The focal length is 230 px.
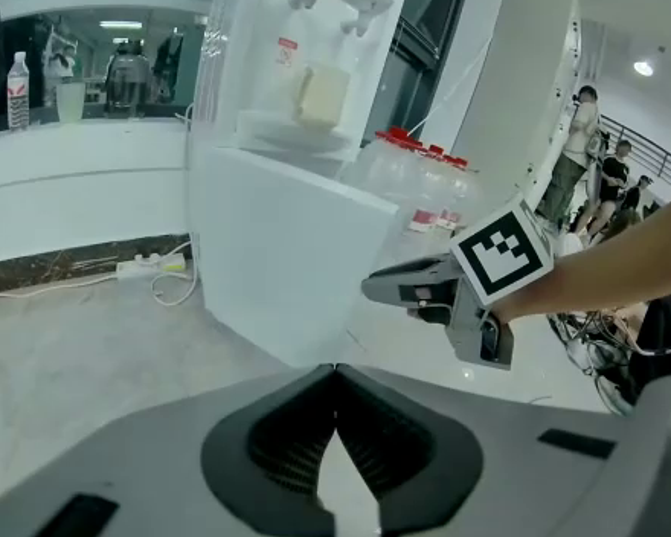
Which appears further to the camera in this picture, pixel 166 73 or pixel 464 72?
pixel 464 72

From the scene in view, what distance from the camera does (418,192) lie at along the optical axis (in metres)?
0.802

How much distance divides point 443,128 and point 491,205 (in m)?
0.552

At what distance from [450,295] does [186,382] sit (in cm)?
47.7

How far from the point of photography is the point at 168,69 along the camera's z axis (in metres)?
0.585

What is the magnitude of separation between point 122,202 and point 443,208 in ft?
3.856

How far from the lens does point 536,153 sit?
3.028 ft

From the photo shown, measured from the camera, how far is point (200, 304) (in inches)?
20.88

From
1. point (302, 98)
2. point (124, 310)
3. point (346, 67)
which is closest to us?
point (302, 98)

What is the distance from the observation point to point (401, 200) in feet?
2.410

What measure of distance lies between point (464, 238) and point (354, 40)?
42.7cm

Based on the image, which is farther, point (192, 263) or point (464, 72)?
point (464, 72)

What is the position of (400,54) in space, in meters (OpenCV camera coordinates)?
(0.394, -1.260, 1.012)

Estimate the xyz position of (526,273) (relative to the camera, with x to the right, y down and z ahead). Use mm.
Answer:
(151, 7, 153)

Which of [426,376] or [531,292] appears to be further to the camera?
[426,376]

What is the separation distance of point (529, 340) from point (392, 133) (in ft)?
3.293

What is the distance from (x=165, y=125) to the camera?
16.45 inches

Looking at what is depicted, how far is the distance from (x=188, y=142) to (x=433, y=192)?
2.906 ft

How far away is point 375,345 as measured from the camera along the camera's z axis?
24.13 inches

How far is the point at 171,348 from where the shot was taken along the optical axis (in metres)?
0.421

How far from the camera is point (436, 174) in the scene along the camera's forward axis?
850 mm

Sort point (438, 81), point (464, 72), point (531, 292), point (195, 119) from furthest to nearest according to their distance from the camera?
point (438, 81) > point (464, 72) > point (195, 119) > point (531, 292)

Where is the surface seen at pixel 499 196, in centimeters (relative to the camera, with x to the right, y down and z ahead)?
(88.9, -37.6, 105.9)
